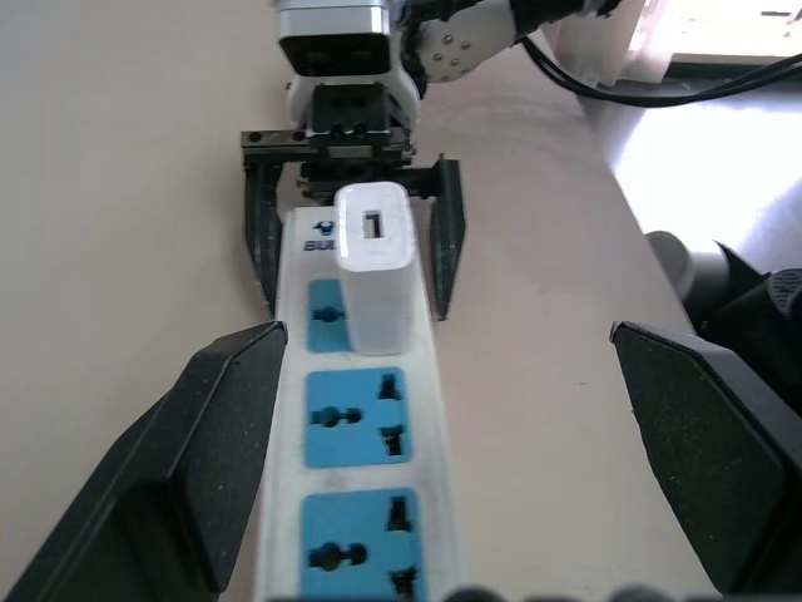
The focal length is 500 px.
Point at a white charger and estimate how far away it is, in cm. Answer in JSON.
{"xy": [377, 245], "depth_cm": 14.9}
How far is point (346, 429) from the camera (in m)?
0.15
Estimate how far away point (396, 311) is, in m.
0.16
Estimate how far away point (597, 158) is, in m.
0.32
